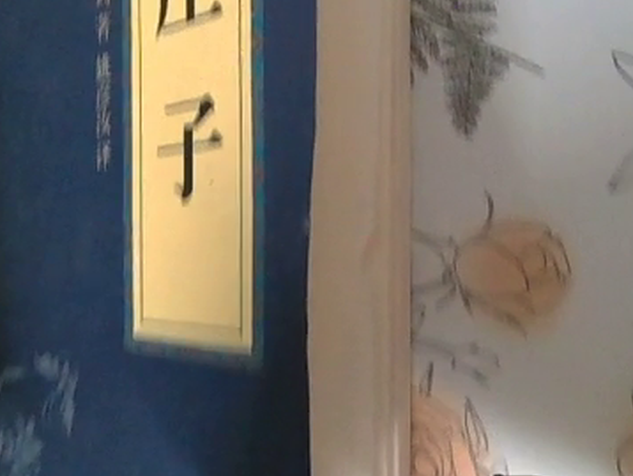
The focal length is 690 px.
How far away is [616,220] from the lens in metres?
0.112

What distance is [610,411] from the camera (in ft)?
0.365

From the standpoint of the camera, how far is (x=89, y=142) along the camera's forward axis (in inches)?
5.35

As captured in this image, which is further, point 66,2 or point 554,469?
point 66,2

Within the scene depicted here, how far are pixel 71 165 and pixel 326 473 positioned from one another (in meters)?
0.079

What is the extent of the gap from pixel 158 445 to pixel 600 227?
0.287ft

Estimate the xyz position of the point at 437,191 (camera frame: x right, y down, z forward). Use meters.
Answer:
(0.022, -0.008, 0.125)

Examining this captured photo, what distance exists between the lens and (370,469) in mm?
128

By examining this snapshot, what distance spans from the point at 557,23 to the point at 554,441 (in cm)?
7.0

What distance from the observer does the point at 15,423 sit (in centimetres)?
14.6

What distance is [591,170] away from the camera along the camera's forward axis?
11.4 centimetres

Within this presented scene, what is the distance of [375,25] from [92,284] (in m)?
0.073

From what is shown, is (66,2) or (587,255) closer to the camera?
(587,255)

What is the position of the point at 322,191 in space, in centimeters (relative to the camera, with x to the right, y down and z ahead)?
(0.1, -0.9, 13.4)

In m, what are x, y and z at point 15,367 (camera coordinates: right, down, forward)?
(-0.064, 0.027, 0.145)

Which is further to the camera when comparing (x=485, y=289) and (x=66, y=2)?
(x=66, y=2)

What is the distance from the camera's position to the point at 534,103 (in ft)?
0.386

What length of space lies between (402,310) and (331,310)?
1.4 cm

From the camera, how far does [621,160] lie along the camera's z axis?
0.112 m

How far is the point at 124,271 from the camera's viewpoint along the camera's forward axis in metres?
0.130

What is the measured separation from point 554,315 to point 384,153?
0.042 meters
